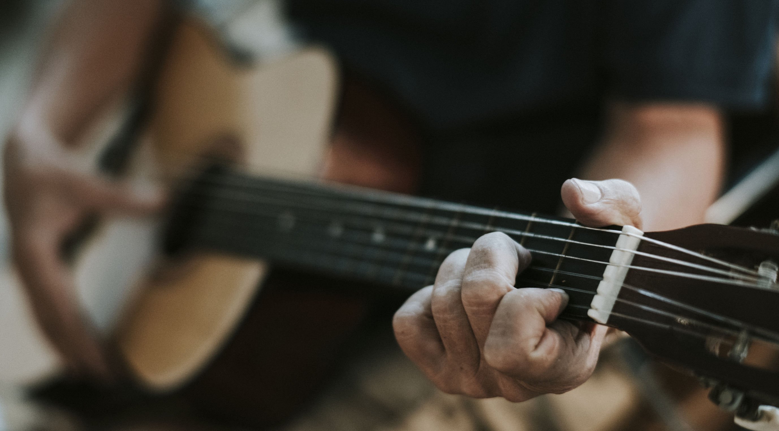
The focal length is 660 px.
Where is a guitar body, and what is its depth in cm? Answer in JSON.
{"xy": [222, 283], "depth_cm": 60.2}
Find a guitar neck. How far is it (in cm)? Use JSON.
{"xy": [378, 234], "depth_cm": 46.7}
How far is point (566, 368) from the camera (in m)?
0.327
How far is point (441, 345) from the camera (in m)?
0.362
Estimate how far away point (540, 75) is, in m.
0.641
